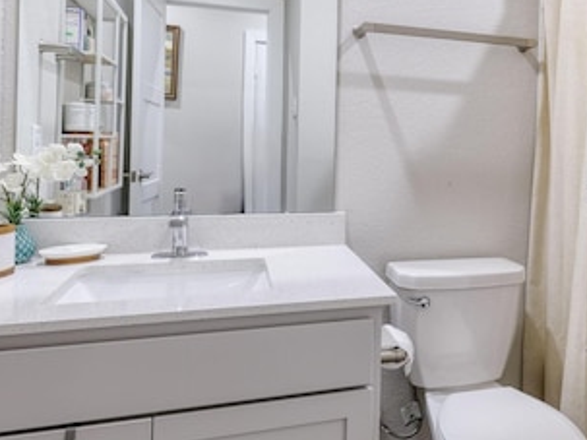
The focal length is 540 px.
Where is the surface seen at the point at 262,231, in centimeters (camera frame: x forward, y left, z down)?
(166, 8, 3)

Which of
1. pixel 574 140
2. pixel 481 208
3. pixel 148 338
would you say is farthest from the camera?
pixel 481 208

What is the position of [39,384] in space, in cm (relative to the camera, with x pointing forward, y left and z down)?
(111, 42, 28)

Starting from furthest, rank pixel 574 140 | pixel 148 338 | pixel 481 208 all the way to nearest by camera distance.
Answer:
pixel 481 208 → pixel 574 140 → pixel 148 338

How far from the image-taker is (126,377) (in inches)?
44.3

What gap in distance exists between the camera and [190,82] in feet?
5.30

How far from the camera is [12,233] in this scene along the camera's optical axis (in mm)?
1374

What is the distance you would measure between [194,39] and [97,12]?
252mm

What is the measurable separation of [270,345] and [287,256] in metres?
0.43

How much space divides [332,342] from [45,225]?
0.87 metres

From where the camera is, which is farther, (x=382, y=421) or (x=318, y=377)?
(x=382, y=421)

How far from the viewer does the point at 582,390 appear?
4.95ft

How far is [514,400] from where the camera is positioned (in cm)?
149

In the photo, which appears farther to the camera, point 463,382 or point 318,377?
point 463,382

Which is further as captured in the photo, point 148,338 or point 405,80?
point 405,80

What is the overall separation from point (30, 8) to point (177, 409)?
3.55ft

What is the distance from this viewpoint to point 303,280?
4.30 ft

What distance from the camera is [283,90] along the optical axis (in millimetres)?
1631

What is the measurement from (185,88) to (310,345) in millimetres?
855

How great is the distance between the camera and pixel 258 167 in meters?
1.66

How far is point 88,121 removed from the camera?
159 cm

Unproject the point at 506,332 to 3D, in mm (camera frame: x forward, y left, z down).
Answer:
(1625, -655, 342)

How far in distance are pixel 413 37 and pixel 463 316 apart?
0.88 m
